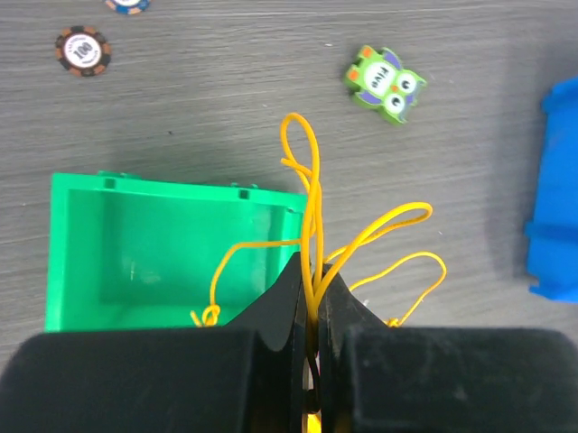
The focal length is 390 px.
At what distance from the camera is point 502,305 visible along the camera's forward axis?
1.346 feet

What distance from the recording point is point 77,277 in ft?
0.961

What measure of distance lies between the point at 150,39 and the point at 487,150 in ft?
1.115

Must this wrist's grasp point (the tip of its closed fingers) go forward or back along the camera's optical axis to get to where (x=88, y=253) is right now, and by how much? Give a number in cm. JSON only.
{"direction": "forward", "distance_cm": 16.5}

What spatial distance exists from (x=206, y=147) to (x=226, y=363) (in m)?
0.336

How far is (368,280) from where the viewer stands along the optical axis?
385 millimetres

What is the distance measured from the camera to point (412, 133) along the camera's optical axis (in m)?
0.381

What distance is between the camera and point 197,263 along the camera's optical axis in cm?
35.8

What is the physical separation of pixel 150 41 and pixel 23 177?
154 mm

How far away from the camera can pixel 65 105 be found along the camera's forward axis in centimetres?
33.6

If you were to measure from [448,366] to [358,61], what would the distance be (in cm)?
36.0

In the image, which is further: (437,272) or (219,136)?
(437,272)

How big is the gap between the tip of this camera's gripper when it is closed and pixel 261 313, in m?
0.063

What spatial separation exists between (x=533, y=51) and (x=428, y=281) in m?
0.271

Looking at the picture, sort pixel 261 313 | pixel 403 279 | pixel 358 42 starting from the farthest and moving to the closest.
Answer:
pixel 403 279
pixel 358 42
pixel 261 313

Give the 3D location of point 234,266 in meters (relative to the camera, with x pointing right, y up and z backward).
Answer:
(-0.049, -0.046, -0.363)

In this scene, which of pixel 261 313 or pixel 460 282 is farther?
pixel 460 282

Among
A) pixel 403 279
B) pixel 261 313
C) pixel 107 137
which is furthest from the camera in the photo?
pixel 403 279

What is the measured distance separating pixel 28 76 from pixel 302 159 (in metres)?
0.232

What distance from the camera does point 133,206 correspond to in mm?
344

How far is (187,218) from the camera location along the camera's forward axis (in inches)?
13.89

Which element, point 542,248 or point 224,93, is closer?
point 224,93

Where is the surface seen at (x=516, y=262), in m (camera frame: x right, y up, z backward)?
(0.251, -0.051, -0.408)

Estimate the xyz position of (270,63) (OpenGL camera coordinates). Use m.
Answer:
(-0.016, 0.139, -0.356)

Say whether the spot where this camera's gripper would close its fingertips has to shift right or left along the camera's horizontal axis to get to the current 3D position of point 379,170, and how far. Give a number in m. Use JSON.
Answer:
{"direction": "right", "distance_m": 0.080}

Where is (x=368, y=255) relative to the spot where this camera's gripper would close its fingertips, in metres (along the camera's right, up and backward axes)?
(0.069, -0.020, -0.234)

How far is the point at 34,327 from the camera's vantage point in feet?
1.133
